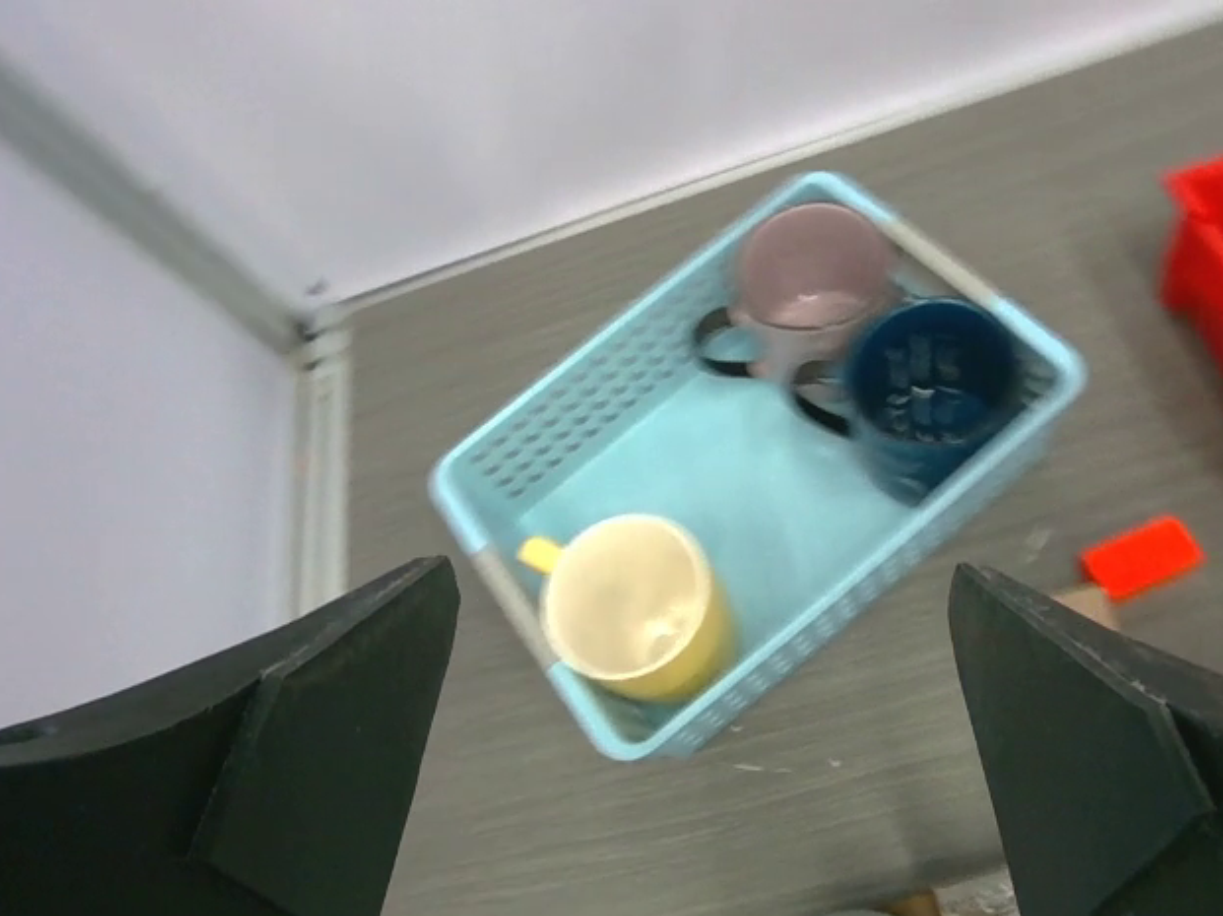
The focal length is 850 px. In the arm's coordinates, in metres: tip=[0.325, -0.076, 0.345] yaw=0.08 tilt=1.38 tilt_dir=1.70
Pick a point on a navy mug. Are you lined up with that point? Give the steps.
Navy mug: at (926, 379)
Going straight down, the gripper lands at: (863, 812)
Offset right in the image ≈ 0.058 m
Offset up in the image ≈ 0.222 m
Image right, in the arm's axes = (cos(yaw), sin(yaw)) = (cos(0.08), sin(0.08)) = (0.997, 0.080)
Image up, in the arm's axes = (-sin(yaw), cos(yaw)) = (-0.080, 0.997)
Move = offset right · image right + offset up · image up = 0.058 · (0.997, 0.080) + 0.222 · (-0.080, 0.997) = (0.040, 0.226) m
Target = tip + move = (0.325, -0.076) + (0.040, 0.226) = (0.365, 0.150) m
Distance to move = √(0.040² + 0.226²) = 0.230 m
Lined up (within 0.02 m)? 0.230 ≥ 0.02, so no
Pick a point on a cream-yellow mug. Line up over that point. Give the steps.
Cream-yellow mug: at (637, 611)
Going straight down, the gripper lands at: (863, 812)
Offset right in the image ≈ -0.092 m
Offset up in the image ≈ 0.081 m
Image right, in the arm's axes = (cos(yaw), sin(yaw)) = (cos(0.08), sin(0.08)) = (0.997, 0.080)
Image up, in the arm's axes = (-sin(yaw), cos(yaw)) = (-0.080, 0.997)
Move = offset right · image right + offset up · image up = -0.092 · (0.997, 0.080) + 0.081 · (-0.080, 0.997) = (-0.098, 0.073) m
Target = tip + move = (0.325, -0.076) + (-0.098, 0.073) = (0.227, -0.003) m
Distance to move = √((-0.098)² + 0.073²) = 0.122 m
Already lined up (within 0.02 m)? 0.122 ≥ 0.02, so no
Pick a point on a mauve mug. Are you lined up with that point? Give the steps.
Mauve mug: at (816, 257)
Going straight down, the gripper lands at: (863, 812)
Offset right in the image ≈ 0.005 m (measured parallel to the ground, though from here the point appears left of the landing spot)
Offset up in the image ≈ 0.280 m
Image right, in the arm's axes = (cos(yaw), sin(yaw)) = (cos(0.08), sin(0.08)) = (0.997, 0.080)
Image up, in the arm's axes = (-sin(yaw), cos(yaw)) = (-0.080, 0.997)
Move = offset right · image right + offset up · image up = 0.005 · (0.997, 0.080) + 0.280 · (-0.080, 0.997) = (-0.017, 0.280) m
Target = tip + move = (0.325, -0.076) + (-0.017, 0.280) = (0.308, 0.204) m
Distance to move = √((-0.017)² + 0.280²) = 0.281 m
Lined up (within 0.02 m)? 0.281 ≥ 0.02, so no
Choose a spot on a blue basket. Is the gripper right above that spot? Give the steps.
Blue basket: at (637, 434)
Going straight down, the gripper lands at: (863, 812)
Offset right in the image ≈ -0.126 m
Offset up in the image ≈ 0.232 m
Image right, in the arm's axes = (cos(yaw), sin(yaw)) = (cos(0.08), sin(0.08)) = (0.997, 0.080)
Image up, in the arm's axes = (-sin(yaw), cos(yaw)) = (-0.080, 0.997)
Move = offset right · image right + offset up · image up = -0.126 · (0.997, 0.080) + 0.232 · (-0.080, 0.997) = (-0.144, 0.221) m
Target = tip + move = (0.325, -0.076) + (-0.144, 0.221) = (0.181, 0.145) m
Distance to move = √((-0.144)² + 0.221²) = 0.264 m
Lined up (within 0.02 m)? 0.264 ≥ 0.02, so no
